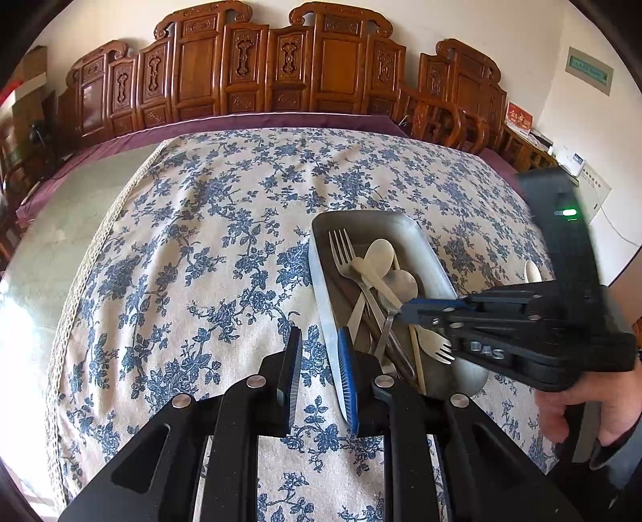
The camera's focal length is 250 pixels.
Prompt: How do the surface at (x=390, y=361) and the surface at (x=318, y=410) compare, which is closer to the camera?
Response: the surface at (x=318, y=410)

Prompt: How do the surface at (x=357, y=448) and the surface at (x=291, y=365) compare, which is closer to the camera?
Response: the surface at (x=291, y=365)

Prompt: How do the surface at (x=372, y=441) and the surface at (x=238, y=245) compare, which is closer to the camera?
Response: the surface at (x=372, y=441)

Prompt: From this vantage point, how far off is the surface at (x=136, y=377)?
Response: 170 millimetres

